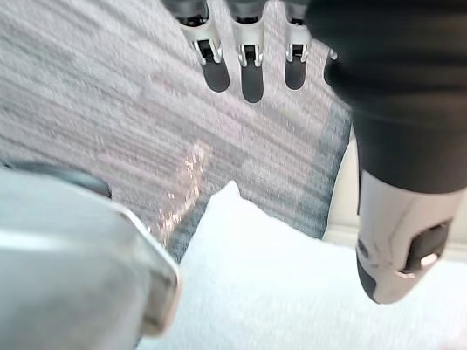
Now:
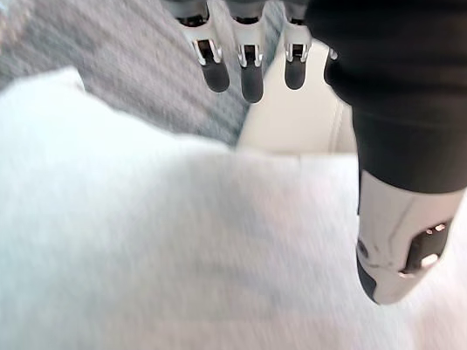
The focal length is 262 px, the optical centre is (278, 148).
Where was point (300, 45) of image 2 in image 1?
on the gripper
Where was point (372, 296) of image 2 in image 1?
on the gripper
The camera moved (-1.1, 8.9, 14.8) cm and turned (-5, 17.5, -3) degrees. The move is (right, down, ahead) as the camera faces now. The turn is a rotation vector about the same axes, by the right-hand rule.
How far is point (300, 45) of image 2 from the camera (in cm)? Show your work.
Same point in image 1: it moves with the camera, so can't triangulate
Estimated depth ≈ 14.6 cm
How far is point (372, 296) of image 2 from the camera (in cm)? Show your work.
Same point in image 1: it moves with the camera, so can't triangulate
Estimated depth ≈ 8.5 cm
